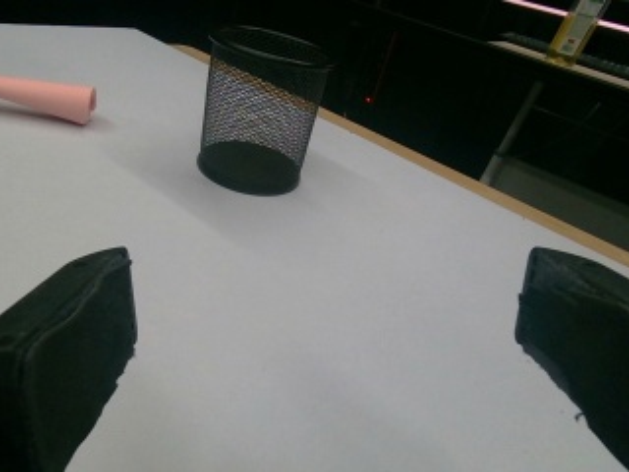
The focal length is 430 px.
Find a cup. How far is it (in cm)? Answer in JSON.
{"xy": [268, 67], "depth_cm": 26.6}
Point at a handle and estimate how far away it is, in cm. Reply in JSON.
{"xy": [65, 101], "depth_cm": 32.7}
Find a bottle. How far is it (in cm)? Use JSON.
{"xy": [580, 34], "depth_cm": 103.3}
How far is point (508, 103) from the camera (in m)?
1.51
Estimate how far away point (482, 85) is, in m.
1.56
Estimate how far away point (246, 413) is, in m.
0.17
